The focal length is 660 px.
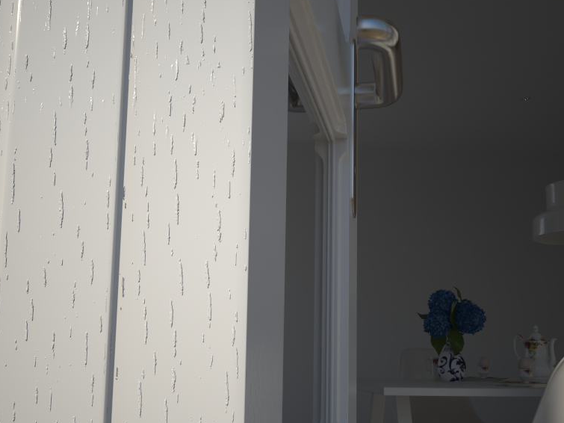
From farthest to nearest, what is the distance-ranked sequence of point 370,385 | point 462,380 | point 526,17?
point 526,17 → point 462,380 → point 370,385

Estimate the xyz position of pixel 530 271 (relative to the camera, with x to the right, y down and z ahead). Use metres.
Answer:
(2.18, 0.53, 5.81)

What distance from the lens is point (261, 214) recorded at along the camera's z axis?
319mm

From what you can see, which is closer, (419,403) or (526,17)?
(419,403)

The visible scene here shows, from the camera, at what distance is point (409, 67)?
4.28 meters

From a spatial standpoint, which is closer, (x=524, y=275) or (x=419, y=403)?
(x=419, y=403)

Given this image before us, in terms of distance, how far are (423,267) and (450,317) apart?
3.27 metres

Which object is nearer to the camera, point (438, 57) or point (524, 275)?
point (438, 57)

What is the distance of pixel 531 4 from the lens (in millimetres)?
3529

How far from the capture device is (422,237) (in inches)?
226

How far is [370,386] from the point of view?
217cm

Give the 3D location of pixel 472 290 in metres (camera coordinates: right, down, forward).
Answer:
(1.65, 0.68, 5.70)

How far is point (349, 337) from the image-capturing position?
718 millimetres

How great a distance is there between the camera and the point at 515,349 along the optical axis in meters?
2.65

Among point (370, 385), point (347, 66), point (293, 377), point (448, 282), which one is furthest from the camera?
point (448, 282)

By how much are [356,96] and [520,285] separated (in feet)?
17.8

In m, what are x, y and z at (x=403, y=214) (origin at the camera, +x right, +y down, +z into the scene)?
(1.05, 0.03, 5.75)

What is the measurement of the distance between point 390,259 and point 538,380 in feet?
10.3

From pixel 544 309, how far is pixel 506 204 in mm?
973

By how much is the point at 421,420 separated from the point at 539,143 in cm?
345

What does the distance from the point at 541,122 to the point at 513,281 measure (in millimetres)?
1408

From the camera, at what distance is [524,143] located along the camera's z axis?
5687 mm

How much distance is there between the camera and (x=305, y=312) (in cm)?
544
